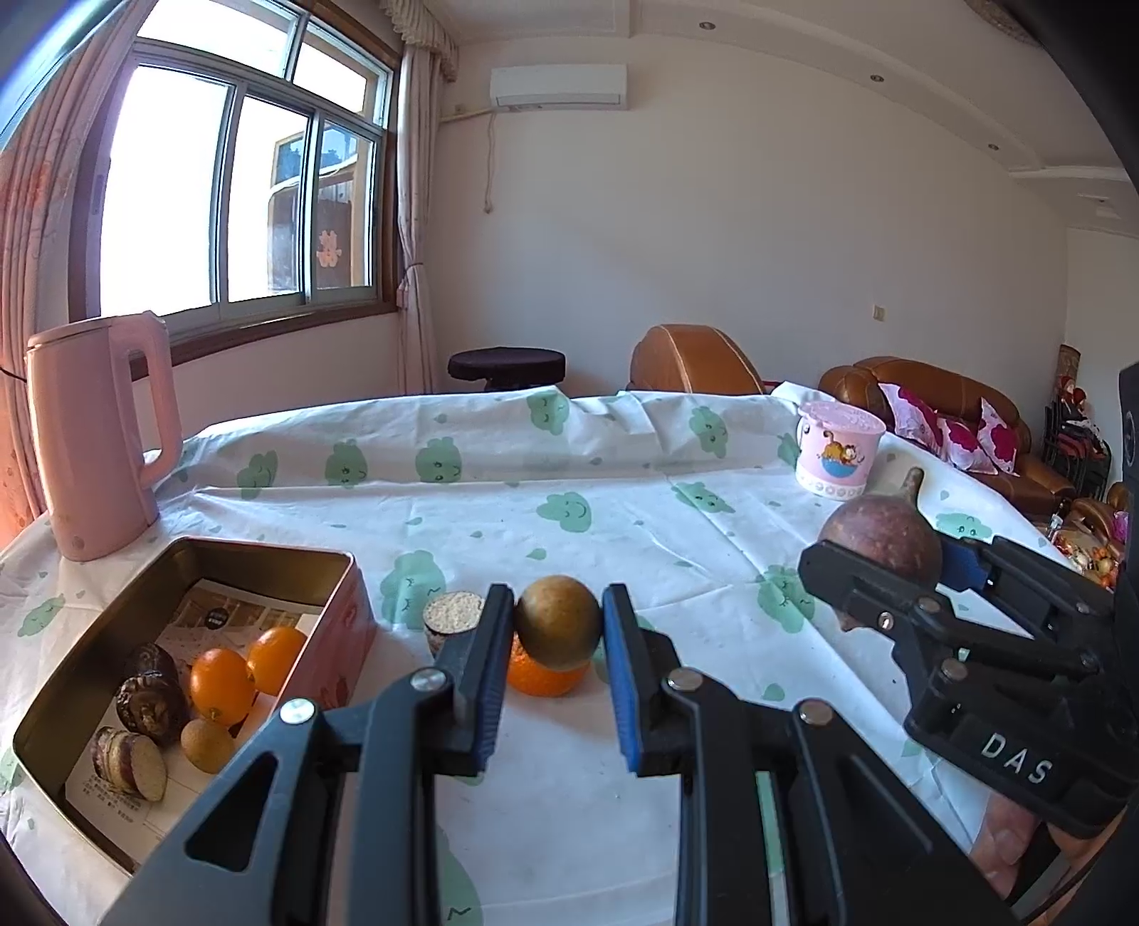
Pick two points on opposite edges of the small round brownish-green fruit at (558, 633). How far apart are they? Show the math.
True span ≈ 2.7 cm
Opposite edges: (558, 575), (558, 671)
Span in the image = 671 - 575 = 96 px
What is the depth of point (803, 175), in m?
1.808
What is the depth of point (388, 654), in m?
0.208
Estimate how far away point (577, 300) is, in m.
2.347
